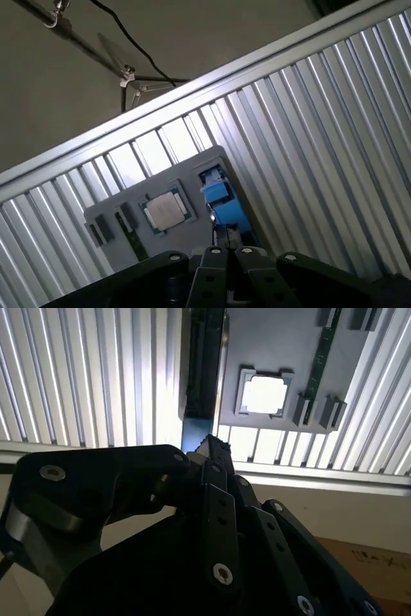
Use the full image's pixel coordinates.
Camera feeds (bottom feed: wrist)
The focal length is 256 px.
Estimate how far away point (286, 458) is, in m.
0.373
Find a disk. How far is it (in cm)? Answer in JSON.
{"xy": [202, 372], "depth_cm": 16.1}
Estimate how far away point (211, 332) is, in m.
0.149
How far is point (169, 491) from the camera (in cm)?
10.8
